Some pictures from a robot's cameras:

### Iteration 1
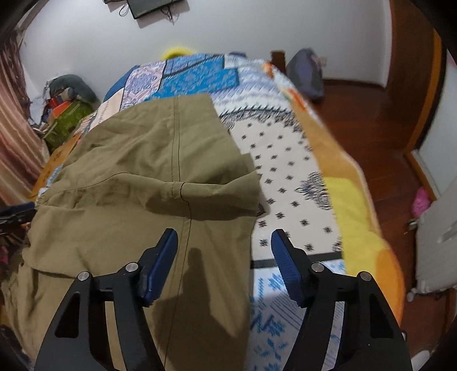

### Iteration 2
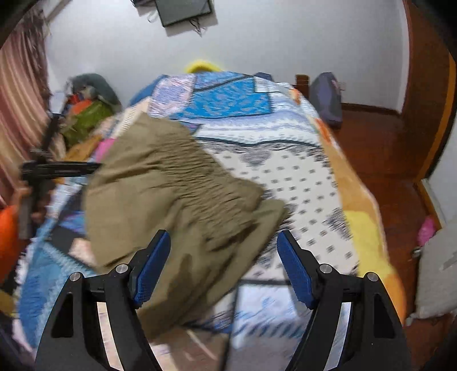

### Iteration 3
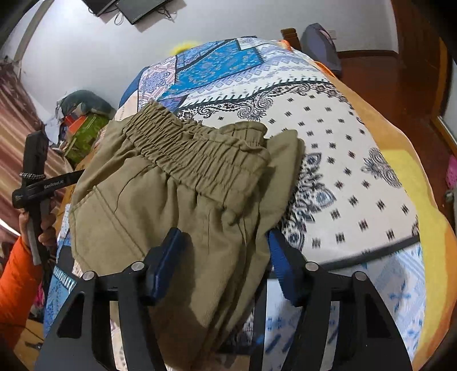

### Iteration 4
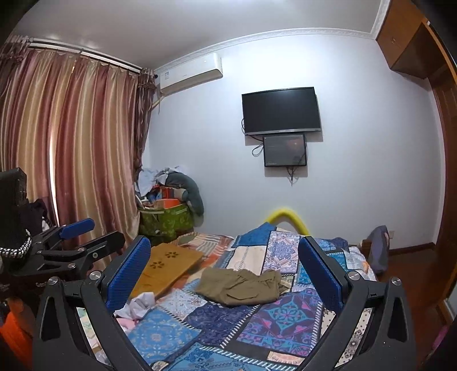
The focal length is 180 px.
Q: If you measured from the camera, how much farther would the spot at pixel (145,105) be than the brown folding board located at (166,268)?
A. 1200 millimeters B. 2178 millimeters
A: A
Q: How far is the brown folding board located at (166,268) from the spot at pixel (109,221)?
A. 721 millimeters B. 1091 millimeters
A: B
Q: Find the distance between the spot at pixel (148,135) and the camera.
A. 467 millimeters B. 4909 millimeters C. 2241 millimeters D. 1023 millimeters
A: C
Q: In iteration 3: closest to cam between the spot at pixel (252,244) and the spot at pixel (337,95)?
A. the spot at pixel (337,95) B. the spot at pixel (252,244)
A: B
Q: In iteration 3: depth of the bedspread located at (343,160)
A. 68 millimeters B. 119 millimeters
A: B
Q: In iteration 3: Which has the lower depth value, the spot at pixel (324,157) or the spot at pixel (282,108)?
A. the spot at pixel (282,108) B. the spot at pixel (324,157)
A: B
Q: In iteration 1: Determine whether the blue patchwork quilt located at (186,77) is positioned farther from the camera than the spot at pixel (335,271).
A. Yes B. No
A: A
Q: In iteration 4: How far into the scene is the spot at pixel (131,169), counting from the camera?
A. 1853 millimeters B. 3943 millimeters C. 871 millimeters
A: A
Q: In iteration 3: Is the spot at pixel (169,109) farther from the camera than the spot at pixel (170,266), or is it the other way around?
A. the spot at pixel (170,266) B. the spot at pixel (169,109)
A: B
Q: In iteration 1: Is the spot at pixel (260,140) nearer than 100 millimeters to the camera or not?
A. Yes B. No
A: B
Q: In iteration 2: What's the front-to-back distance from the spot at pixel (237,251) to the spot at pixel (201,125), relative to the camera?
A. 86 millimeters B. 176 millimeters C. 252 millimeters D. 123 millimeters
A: B
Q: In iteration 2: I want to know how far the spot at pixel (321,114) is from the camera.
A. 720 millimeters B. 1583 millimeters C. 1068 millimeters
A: C
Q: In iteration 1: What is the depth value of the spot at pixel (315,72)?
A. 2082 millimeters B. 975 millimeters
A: B
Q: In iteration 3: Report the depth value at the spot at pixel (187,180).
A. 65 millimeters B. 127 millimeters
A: B
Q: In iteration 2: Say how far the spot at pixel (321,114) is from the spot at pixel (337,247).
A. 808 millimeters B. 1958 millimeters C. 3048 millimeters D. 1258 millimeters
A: D
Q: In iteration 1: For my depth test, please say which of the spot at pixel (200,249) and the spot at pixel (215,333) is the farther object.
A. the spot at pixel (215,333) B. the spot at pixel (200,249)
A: B
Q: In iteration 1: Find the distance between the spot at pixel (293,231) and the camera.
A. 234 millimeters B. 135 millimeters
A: B
